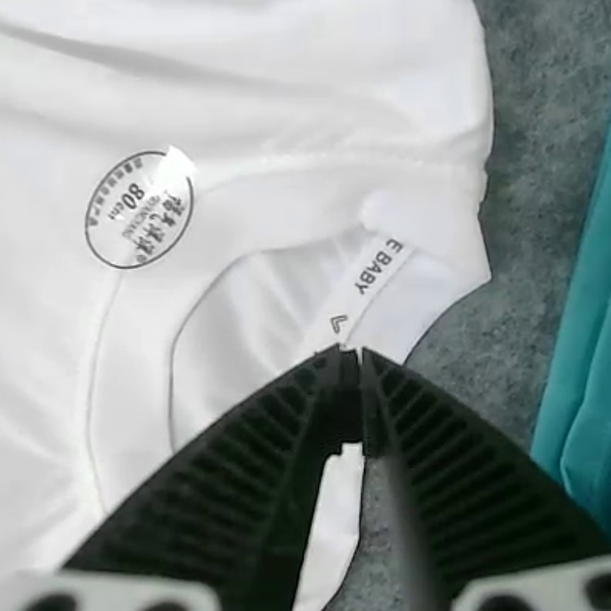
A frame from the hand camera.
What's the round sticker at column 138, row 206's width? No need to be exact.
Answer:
About 22 millimeters, judging by the image.
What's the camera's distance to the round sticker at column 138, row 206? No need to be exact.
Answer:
It's roughly 166 millimeters from the lens.
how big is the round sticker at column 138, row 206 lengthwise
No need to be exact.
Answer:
Estimated 34 millimeters.
